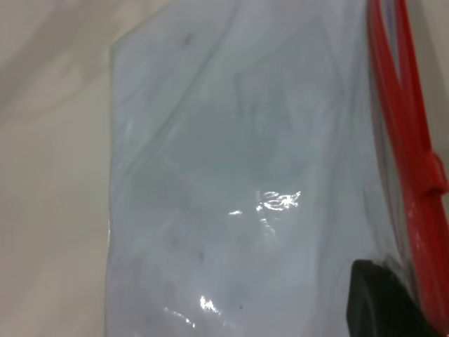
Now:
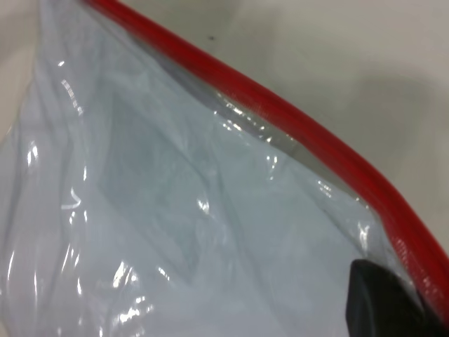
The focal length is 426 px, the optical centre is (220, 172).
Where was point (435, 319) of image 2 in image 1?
on the gripper
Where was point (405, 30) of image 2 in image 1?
out of view
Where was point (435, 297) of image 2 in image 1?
on the gripper
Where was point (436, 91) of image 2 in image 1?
out of view
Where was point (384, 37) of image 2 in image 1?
out of view
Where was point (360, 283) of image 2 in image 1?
on the gripper
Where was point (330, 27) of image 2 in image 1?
out of view
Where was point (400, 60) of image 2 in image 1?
out of view
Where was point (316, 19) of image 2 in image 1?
out of view
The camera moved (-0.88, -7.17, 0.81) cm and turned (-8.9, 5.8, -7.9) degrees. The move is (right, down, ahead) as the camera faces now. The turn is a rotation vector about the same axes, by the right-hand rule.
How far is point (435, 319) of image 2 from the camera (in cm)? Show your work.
Same point in image 1: it moves with the camera, so can't triangulate
Depth ~ 11.0 cm
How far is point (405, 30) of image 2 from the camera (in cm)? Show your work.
Same point in image 1: out of view, so can't triangulate
Depth ~ 21.2 cm
